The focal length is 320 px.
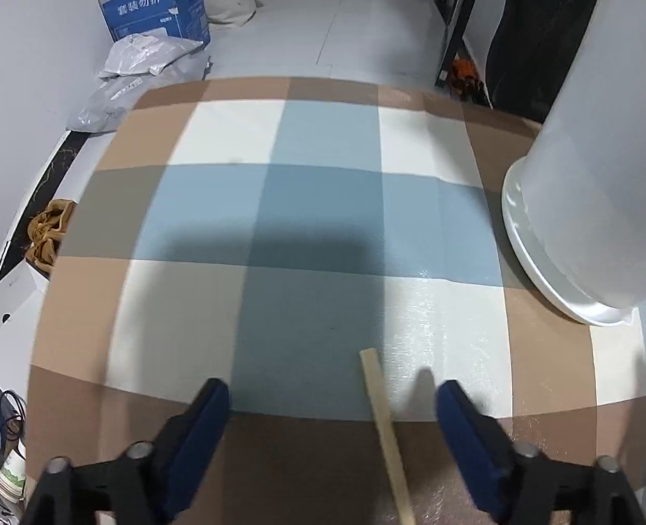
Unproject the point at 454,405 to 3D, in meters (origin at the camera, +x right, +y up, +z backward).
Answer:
(0.042, -0.044, -0.087)

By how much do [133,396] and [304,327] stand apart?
0.081 meters

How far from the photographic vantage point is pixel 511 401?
0.112 meters

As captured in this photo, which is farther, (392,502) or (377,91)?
(377,91)

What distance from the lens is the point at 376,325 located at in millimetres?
127

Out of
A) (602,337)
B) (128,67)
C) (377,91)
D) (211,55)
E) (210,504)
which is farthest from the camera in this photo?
(211,55)

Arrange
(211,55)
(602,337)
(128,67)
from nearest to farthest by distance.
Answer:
(602,337) → (128,67) → (211,55)

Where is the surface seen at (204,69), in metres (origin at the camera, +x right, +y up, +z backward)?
(-0.368, 0.616, -0.817)

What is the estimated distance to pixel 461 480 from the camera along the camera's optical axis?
9.8cm

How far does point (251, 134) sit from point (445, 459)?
191mm

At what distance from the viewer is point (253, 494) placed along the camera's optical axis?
95 mm

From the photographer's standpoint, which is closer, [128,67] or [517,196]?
[517,196]

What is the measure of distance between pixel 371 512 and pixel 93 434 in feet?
0.410

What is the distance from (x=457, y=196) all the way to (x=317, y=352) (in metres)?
0.110

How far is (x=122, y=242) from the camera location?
14.1cm

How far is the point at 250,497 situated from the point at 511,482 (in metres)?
0.093

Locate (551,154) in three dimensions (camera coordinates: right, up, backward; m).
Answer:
(0.095, 0.049, -0.103)

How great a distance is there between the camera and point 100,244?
0.460 feet

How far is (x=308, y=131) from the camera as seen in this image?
0.575 ft

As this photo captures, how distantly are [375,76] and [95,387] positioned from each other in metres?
1.018

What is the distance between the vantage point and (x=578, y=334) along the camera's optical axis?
126 mm

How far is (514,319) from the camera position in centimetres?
12.9

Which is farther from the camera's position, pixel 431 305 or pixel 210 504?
pixel 431 305
